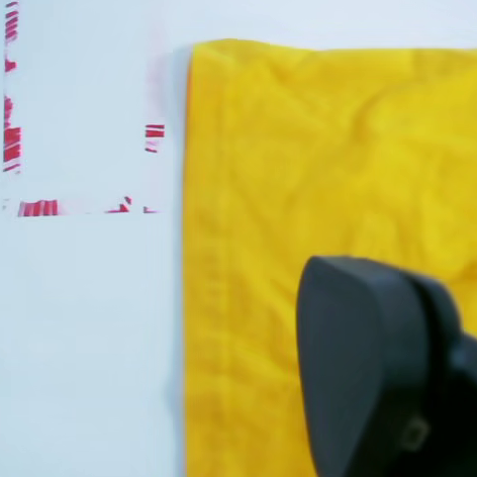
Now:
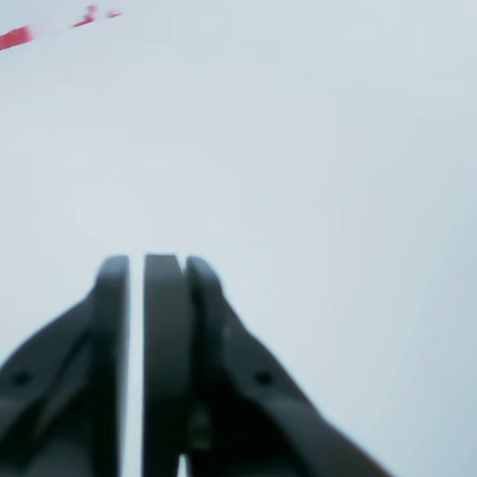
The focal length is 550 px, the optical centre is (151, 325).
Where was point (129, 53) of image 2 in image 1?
[160, 252]
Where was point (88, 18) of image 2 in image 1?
[123, 208]
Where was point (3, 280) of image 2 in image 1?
out of view
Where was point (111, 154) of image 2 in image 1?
[130, 345]
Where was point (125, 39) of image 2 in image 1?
[157, 238]
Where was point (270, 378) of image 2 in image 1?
on the gripper
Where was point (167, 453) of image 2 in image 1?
on the gripper
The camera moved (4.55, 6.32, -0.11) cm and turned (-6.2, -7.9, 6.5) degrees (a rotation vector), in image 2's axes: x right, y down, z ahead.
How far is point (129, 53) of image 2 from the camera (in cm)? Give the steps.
Same point in image 1: (160, 252)
Lens distortion: small
With the camera's turn undone = (160, 252) rotated by (6.2, 7.9, -6.5) degrees = (225, 184)
Parallax in y = 184 - 53 = 131 px
Pixels from centre = 184 - 325 = -141 px
Depth = (focal length * move down - pixels from centre * move ahead) / parallax = (550 * 6.32 - (-141) * (-0.11)) / 131 = (3476 - 15.51) / 131 = 3460.49 / 131 = 26.4 cm
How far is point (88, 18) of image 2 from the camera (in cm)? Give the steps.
Same point in image 1: (123, 208)
Lens distortion: small
With the camera's turn undone = (123, 208) rotated by (6.2, 7.9, -6.5) degrees = (182, 144)
Parallax in y = 144 - 18 = 126 px
Pixels from centre = 144 - 325 = -181 px
Depth = (focal length * move down - pixels from centre * move ahead) / parallax = (550 * 6.32 - (-181) * (-0.11)) / 126 = (3476 - 19.91) / 126 = 3456.09 / 126 = 27.4 cm
